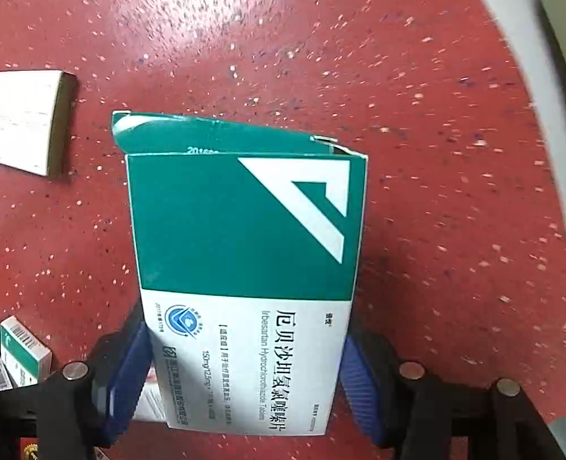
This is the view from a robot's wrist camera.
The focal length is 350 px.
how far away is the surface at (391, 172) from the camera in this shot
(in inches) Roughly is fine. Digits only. 7
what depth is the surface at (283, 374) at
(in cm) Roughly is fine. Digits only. 10
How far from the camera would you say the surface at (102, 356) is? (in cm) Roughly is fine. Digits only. 8
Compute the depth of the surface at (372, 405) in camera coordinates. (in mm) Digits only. 76
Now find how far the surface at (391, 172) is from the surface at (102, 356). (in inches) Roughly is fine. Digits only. 6
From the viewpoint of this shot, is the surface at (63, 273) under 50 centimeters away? yep
